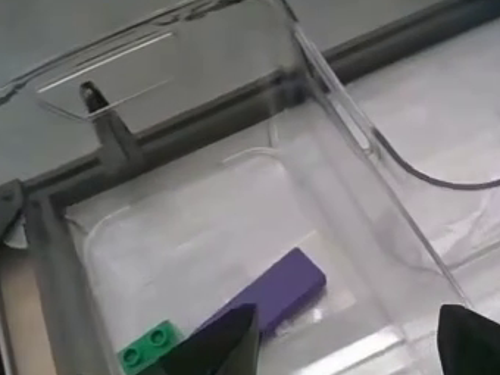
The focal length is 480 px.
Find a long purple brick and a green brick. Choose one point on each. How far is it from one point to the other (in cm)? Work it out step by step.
Long purple brick: pixel (265, 294), depth ≈ 25.6 cm
Green brick: pixel (149, 346), depth ≈ 24.6 cm
Gap in the image plane ≈ 6.5 cm
Depth gap = 25.6 − 24.6 = 1.0 cm
Straight-line distance = √(gap in the image plane² + depth gap²) = √(6.5² + 1.0²) = 6.6 cm
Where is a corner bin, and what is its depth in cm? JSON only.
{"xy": [9, 141], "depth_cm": 32.5}
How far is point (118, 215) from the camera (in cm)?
30.9
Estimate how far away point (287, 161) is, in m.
0.31
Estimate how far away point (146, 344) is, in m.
0.25
